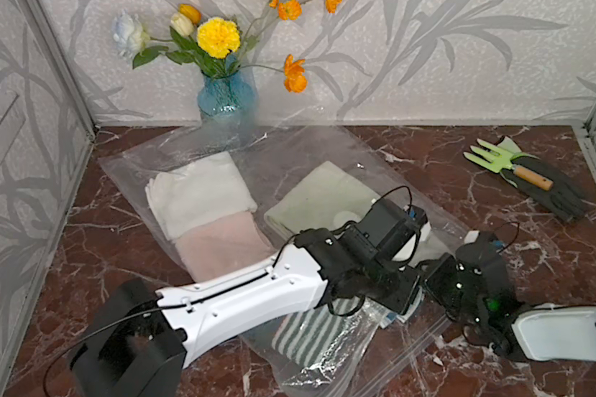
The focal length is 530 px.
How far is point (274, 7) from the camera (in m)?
0.918
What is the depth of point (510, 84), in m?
1.197
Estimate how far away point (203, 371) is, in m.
0.877
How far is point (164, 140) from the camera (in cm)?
111.3
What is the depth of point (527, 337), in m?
0.664
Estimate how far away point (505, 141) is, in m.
1.189
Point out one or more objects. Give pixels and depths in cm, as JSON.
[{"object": "blue glass vase", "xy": [223, 103], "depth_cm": 112.8}, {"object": "green garden fork wooden handle", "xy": [523, 173], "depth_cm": 112.2}, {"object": "artificial flower bouquet", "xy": [216, 45], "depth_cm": 92.3}]
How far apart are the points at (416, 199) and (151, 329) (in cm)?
66.8
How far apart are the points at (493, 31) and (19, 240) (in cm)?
102.0
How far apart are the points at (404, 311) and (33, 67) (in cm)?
86.1
